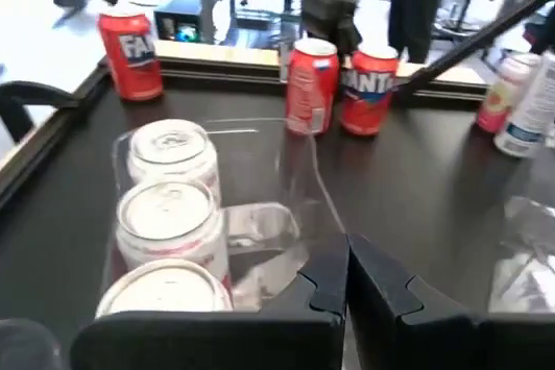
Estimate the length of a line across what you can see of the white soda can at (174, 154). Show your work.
Real size ≈ 6.5 cm
Endpoints: (129, 142), (217, 166)
Size in the image = sqrt((217 - 129)^2 + (166 - 142)^2) = 91 px
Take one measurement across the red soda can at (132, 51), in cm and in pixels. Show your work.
Real size ≈ 6.3 cm
Endpoints: (108, 59), (153, 46)
Size in the image = sqrt((153 - 108)^2 + (59 - 46)^2) = 47 px
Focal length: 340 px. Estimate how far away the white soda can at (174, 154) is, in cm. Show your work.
Depth = focal length * real size / size in the image = 340 * 6.5 / 91 = 24.3 cm
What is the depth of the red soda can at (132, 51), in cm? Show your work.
Depth = focal length * real size / size in the image = 340 * 6.3 / 47 = 45.6 cm
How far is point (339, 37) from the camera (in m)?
0.514
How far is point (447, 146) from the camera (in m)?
0.531
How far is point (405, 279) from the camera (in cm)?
7.2
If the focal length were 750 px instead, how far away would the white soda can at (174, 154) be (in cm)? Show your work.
Depth = focal length * real size / size in the image = 750 * 6.5 / 91 = 53.6 cm
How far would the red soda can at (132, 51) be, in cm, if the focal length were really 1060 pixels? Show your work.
Depth = focal length * real size / size in the image = 1060 * 6.3 / 47 = 142.1 cm
